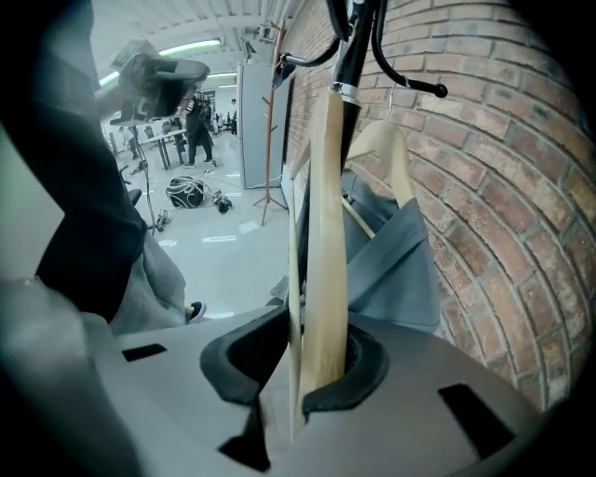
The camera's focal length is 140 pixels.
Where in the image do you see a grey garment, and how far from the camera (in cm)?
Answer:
(x=392, y=261), 15.7 cm
